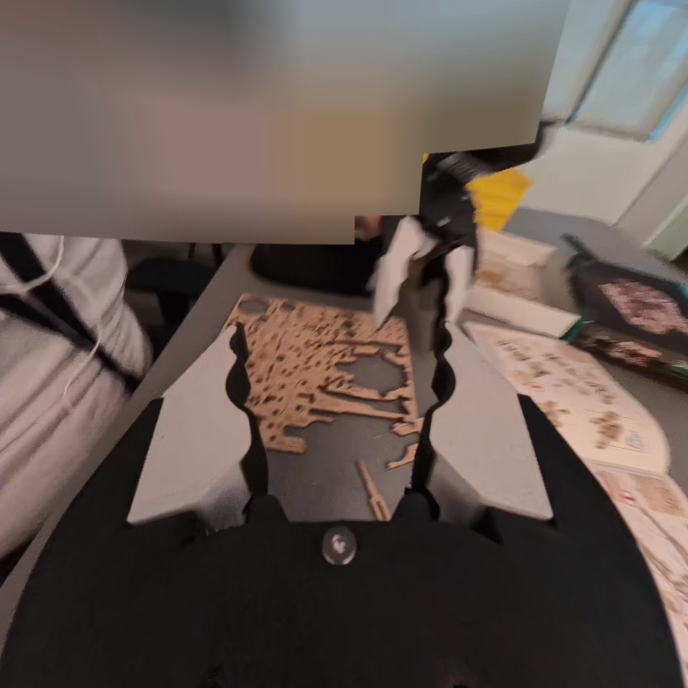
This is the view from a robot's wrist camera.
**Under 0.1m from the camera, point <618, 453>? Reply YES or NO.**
NO

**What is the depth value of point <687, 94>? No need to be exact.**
Point <687, 94> lies at roughly 2.17m from the camera.

